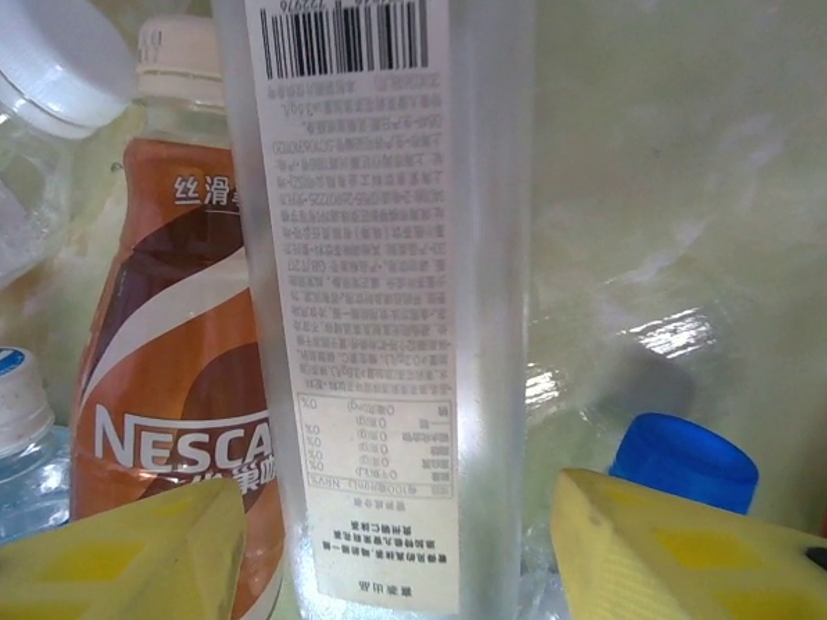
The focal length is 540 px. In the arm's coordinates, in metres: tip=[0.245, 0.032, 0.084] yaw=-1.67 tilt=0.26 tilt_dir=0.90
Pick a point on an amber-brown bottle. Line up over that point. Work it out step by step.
Amber-brown bottle: pixel (176, 357)
Where the gripper would land: (410, 458)
Offset right in the picture ≈ -0.055 m
Offset up in the picture ≈ 0.013 m
Picture right, in the arm's axes = (cos(yaw), sin(yaw)) = (cos(-1.67), sin(-1.67)) = (-0.099, -0.995)
Picture up, in the arm's axes = (-sin(yaw), cos(yaw)) = (0.995, -0.099)
Move = offset right · picture right + offset up · picture up = -0.055 · (-0.099, -0.995) + 0.013 · (0.995, -0.099) = (0.018, 0.053) m
Target = tip + move = (0.245, 0.032) + (0.018, 0.053) = (0.263, 0.085) m
Distance to move = √(0.018² + 0.053²) = 0.056 m
Lined up before moving (within 0.02 m)? 0.056 ≥ 0.02, so no
